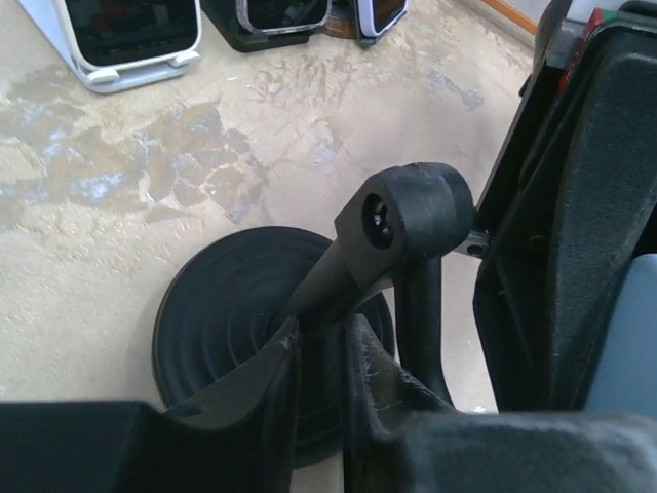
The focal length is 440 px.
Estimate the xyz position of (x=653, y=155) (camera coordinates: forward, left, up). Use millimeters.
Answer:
(92, -71, 20)

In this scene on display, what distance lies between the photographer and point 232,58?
317mm

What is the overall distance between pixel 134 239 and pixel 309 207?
9.8 cm

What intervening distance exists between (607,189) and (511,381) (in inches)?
2.78

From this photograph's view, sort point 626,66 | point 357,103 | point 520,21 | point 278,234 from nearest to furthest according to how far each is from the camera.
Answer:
point 626,66 < point 278,234 < point 357,103 < point 520,21

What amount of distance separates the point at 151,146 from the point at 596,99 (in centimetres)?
23.1

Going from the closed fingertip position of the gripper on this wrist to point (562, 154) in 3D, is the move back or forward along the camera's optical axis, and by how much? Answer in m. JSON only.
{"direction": "back", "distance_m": 0.039}

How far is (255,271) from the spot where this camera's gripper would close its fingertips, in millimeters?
81

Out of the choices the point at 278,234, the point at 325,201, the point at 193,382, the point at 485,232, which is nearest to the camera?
the point at 485,232

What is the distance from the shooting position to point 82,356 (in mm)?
192

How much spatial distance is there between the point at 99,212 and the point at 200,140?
0.074m

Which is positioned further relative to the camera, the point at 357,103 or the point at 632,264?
the point at 357,103

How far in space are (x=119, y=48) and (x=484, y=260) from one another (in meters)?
0.224

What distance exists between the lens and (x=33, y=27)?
0.275m

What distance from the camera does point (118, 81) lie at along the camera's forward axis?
262 millimetres

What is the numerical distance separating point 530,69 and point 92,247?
17.47 inches

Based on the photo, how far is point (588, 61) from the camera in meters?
0.095

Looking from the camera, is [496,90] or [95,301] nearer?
[95,301]

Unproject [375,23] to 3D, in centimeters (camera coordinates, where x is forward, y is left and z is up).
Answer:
(35.7, -3.8, 18.1)

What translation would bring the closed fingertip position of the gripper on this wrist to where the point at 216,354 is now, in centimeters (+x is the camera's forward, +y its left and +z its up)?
(4.7, 5.0, -2.1)

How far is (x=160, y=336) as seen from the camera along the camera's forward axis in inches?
7.57

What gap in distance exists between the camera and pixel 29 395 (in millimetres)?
180

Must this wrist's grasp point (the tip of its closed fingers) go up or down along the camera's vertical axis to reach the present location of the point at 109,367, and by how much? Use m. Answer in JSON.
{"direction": "down", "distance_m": 0.025}

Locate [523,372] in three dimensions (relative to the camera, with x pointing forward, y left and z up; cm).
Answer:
(13.7, -6.2, -4.0)

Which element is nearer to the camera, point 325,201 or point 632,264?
point 632,264

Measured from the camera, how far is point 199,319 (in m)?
0.201

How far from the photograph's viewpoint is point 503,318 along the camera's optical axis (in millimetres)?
151
